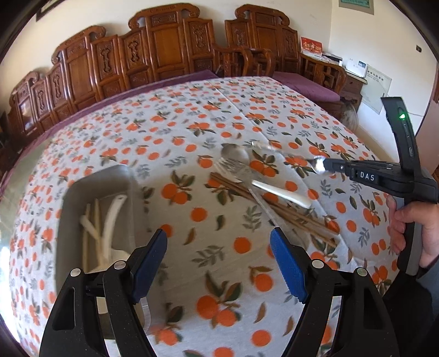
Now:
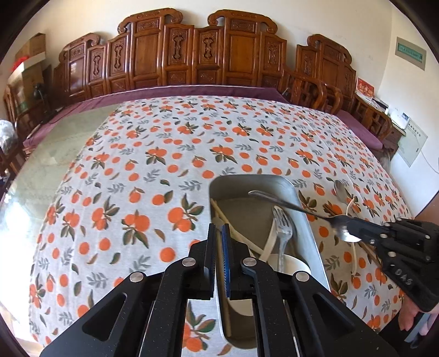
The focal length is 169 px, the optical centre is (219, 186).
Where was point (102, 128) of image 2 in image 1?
[39, 163]
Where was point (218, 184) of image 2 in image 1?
[77, 189]
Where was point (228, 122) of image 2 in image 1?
[126, 121]
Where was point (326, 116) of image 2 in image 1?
[254, 79]
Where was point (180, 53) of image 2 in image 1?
[109, 65]
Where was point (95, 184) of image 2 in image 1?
[31, 213]
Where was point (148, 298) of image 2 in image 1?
on the gripper
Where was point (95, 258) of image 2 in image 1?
[31, 268]
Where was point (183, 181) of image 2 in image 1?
hidden
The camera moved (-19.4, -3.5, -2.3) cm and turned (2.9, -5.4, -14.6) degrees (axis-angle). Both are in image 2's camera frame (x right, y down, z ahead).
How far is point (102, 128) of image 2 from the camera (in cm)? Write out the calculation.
Same point in image 1: (39, 163)
Lens distortion: too large to triangulate
Depth ≈ 41.0 cm
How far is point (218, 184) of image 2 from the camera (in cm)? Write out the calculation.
Same point in image 1: (77, 189)
Lens distortion: too large to triangulate
Depth ≈ 23.5 cm
